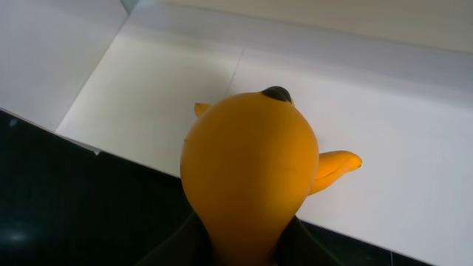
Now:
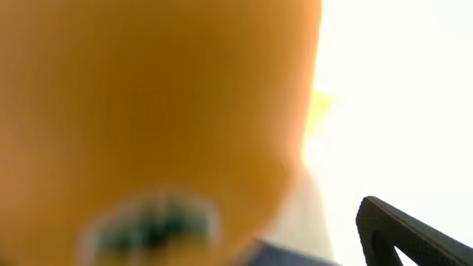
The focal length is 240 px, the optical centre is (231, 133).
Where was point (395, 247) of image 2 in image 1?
on the gripper
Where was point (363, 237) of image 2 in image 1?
on the gripper
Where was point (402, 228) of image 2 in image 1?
on the gripper
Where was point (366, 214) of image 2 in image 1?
on the gripper
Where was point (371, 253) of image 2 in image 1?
on the gripper
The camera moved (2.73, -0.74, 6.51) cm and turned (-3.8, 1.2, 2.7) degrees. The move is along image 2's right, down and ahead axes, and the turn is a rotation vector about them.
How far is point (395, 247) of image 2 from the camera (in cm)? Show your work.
Match in image 1: it moves with the camera, so can't triangulate
Depth ≈ 7.6 cm
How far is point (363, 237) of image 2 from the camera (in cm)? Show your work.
Match in image 1: it moves with the camera, so can't triangulate
Depth ≈ 9.2 cm
